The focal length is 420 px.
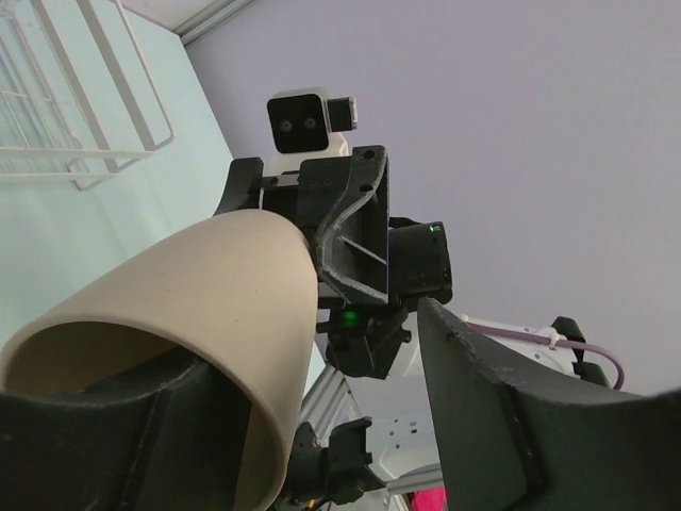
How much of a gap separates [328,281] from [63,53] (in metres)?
0.442

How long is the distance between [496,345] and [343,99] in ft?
0.811

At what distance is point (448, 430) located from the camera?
104mm

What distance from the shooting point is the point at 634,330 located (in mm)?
742

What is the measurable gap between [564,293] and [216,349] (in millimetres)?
789

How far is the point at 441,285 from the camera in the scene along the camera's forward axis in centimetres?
34.1

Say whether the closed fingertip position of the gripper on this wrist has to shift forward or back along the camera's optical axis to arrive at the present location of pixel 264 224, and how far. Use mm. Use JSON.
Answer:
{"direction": "forward", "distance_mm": 21}

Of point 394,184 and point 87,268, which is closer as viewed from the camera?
point 87,268

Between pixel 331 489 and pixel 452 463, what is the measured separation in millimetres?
504

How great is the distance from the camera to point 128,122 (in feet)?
1.834

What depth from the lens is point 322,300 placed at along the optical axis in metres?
0.272

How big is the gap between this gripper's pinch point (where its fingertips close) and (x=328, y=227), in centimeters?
5.6

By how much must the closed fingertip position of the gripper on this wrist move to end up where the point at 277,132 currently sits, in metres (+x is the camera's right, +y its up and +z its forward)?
(-0.047, 0.110, 0.154)

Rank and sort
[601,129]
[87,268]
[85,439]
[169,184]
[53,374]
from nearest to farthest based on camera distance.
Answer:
[85,439]
[53,374]
[87,268]
[169,184]
[601,129]

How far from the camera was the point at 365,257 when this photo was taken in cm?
23.8

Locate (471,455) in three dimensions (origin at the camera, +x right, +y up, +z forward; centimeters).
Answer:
(2.6, -4.1, 8.6)

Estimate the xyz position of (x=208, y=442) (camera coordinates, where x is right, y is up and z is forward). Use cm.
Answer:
(-2.9, -3.9, 8.9)

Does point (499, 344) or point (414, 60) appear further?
point (414, 60)

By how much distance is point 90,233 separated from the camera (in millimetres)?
442

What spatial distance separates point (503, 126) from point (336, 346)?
0.551 meters

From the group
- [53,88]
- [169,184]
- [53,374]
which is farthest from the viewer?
[169,184]

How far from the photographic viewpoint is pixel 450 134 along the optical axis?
743 mm

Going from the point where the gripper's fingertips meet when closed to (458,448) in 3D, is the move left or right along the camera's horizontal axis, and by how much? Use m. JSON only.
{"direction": "right", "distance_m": 0.028}

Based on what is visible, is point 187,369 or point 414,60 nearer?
point 187,369

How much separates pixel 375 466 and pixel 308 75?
668 mm

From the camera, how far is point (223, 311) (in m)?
0.115

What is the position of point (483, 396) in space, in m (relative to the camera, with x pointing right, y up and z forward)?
(0.026, -0.026, 0.078)
